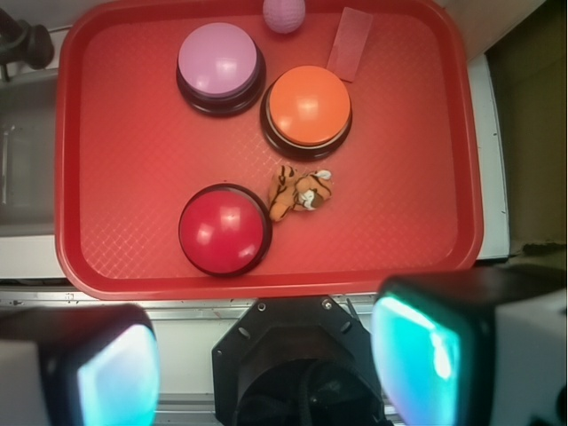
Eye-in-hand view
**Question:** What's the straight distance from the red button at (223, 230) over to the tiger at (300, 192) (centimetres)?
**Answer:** Roughly 7.2 cm.

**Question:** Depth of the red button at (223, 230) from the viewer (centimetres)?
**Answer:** Roughly 24.3 cm.

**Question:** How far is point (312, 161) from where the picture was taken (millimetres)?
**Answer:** Roughly 285 mm.

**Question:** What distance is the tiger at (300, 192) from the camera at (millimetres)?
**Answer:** Roughly 249 mm.

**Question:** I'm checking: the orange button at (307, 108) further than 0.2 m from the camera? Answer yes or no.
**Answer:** Yes.

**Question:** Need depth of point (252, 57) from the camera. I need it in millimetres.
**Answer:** Roughly 259 mm.

